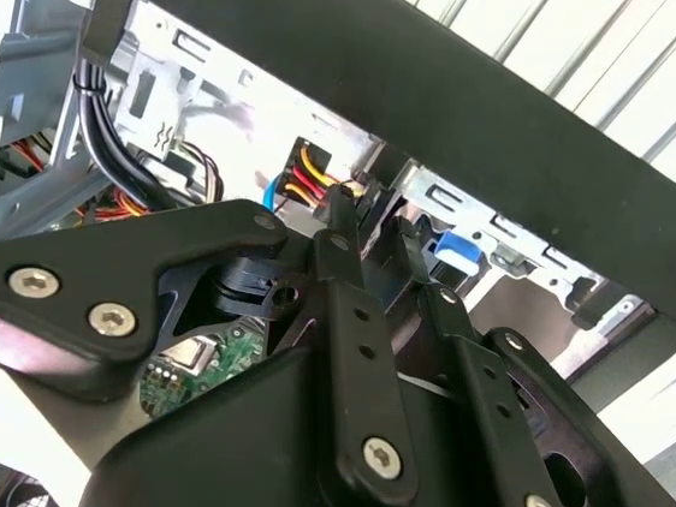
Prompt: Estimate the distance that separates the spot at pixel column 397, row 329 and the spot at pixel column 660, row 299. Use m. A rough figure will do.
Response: Approx. 0.10 meters.

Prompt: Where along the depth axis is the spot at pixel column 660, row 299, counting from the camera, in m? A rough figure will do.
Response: Approx. 0.16 meters.

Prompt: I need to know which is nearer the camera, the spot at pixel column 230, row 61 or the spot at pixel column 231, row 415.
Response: The spot at pixel column 231, row 415.

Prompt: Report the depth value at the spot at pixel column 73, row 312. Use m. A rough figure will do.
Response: Approx. 0.07 meters.

